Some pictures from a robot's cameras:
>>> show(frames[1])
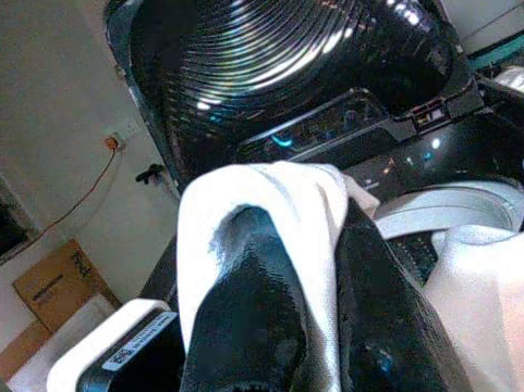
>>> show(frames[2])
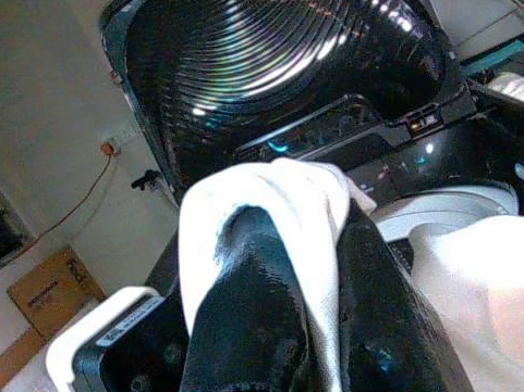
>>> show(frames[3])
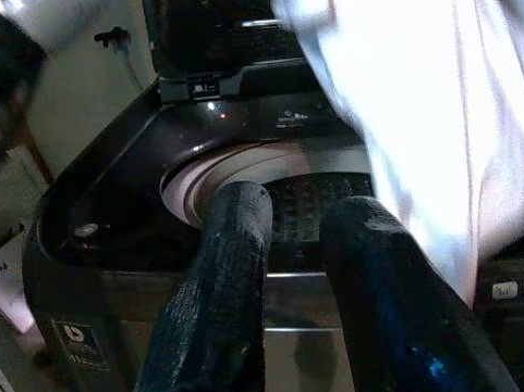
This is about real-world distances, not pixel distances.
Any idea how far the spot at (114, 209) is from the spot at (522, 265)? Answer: 40.7cm
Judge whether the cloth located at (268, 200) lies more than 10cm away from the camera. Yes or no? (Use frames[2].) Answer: no
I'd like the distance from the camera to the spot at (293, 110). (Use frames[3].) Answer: 71.4cm
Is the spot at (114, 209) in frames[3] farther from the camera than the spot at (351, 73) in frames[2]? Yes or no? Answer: no
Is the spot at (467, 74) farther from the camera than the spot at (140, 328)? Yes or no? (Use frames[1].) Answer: yes
